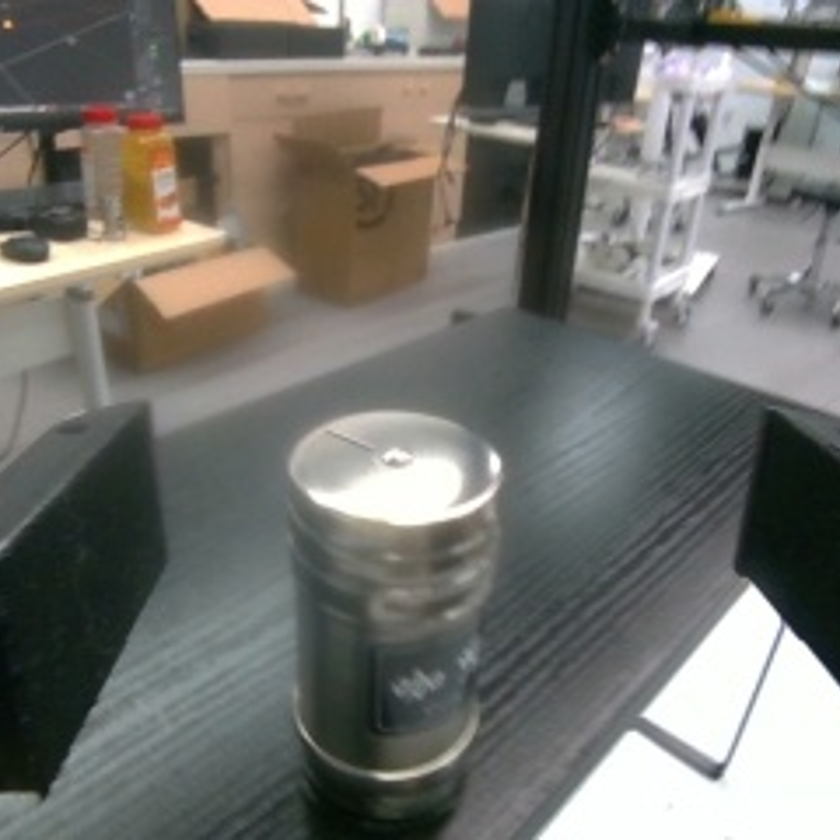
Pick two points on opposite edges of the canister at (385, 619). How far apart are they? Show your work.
Actual span ≈ 3.4 cm
Endpoints: (299, 619), (477, 619)
Apparent span = 477 - 299 = 178 px
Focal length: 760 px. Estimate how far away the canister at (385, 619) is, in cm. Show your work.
Distance = focal length × actual span / apparent span = 760 × 3.4 / 178 = 14.5 cm
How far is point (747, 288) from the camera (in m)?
3.155
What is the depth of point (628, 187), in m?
2.470
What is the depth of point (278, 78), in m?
2.656
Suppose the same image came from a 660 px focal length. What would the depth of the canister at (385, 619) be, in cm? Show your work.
Distance = focal length × actual span / apparent span = 660 × 3.4 / 178 = 12.6 cm
